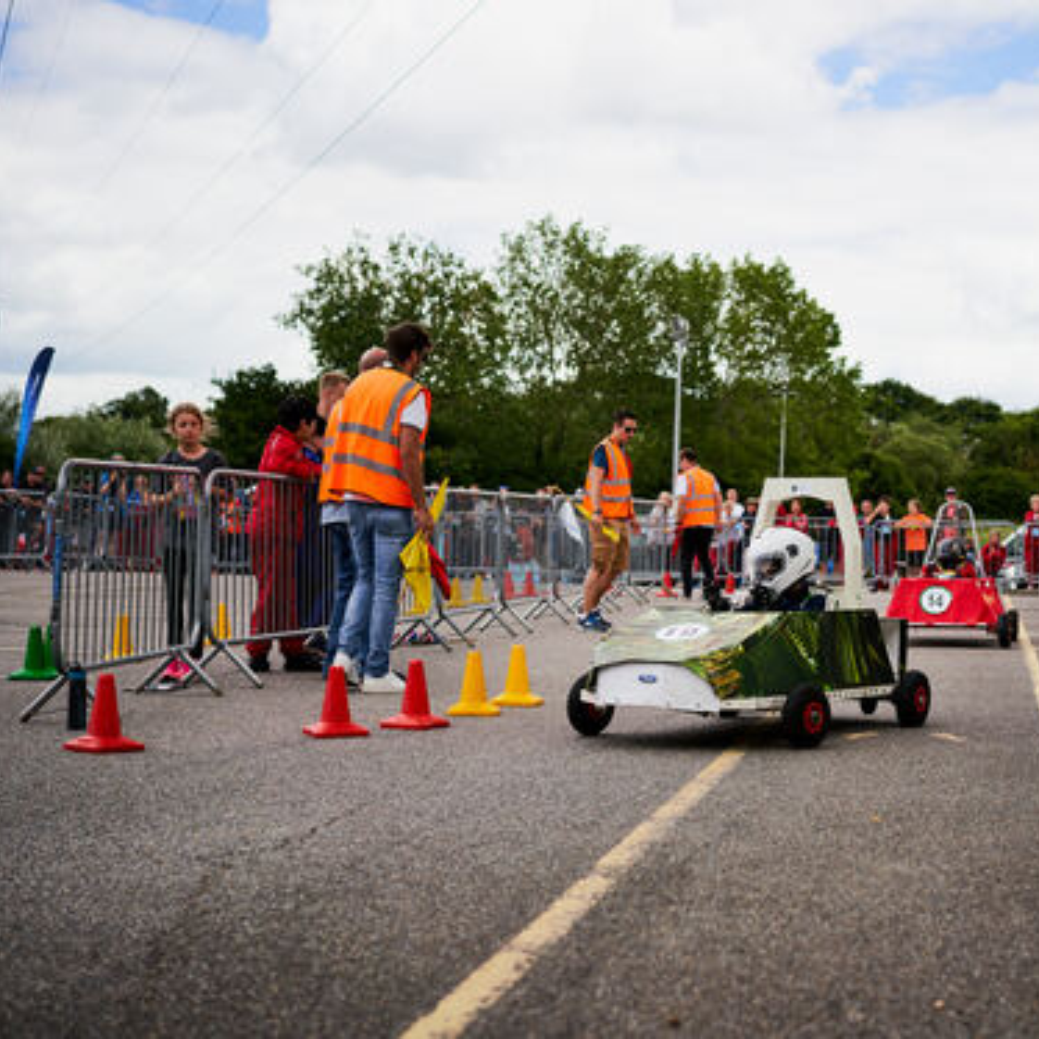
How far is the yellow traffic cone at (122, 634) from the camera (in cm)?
1012.1
